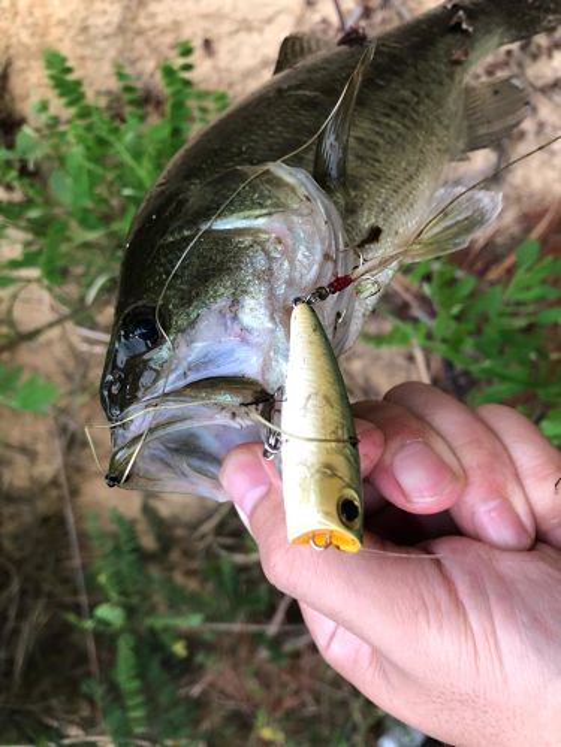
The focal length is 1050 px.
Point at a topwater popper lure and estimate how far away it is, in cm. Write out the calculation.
Position in the image: (317, 442)
Endpoints: (305, 302), (329, 544)
Size in the image = sqrt((329 - 305)**2 + (544 - 302)**2) = 243 px
Physical size ~ 6.3 cm
Depth = focal length * physical size / size in the image = 1050 * 6.3 / 243 = 27.2 cm
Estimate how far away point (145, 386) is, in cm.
33.3
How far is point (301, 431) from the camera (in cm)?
27.5
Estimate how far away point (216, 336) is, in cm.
33.4
